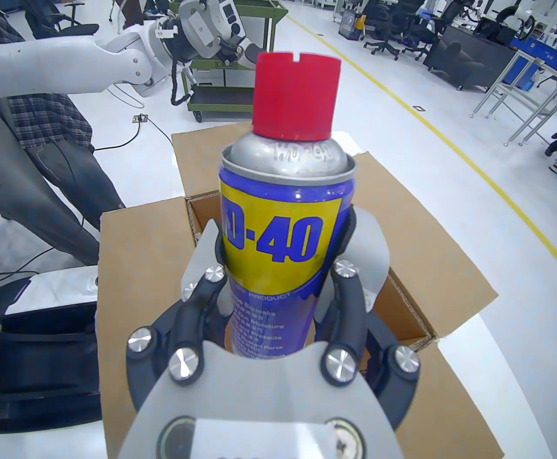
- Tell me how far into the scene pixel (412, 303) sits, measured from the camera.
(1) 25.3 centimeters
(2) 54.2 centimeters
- (1) 25.3 centimeters
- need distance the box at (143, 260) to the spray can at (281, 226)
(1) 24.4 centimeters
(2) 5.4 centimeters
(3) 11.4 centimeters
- (1) 24.4 centimeters
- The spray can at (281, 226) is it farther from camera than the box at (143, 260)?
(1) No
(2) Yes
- (1) No
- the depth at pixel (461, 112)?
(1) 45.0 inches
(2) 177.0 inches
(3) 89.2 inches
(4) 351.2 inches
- (3) 89.2 inches
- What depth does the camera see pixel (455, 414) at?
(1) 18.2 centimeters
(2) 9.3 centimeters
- (1) 18.2 centimeters
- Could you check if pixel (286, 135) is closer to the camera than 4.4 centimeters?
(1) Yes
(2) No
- (2) No
